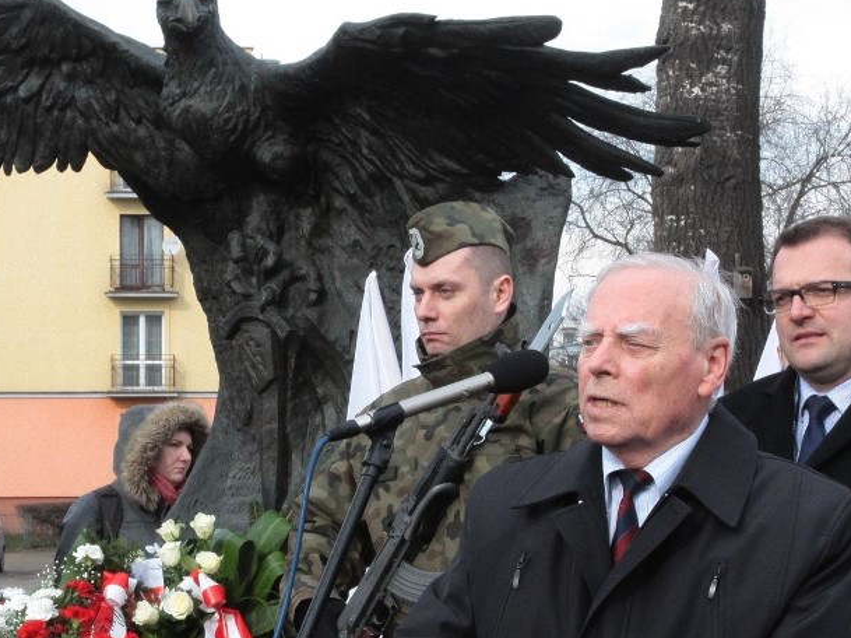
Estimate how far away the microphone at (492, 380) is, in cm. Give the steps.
Edges: (333, 441), (544, 355)
Physical size across the line of sight ≈ 38.7 cm
Size in the image = √((544 − 333)² + (441 − 355)²) = 228 px
Focal length ≈ 1370 px
Distance = focal length × physical size ÷ size in the image = 1370 × 38.7 ÷ 228 = 232.5 cm
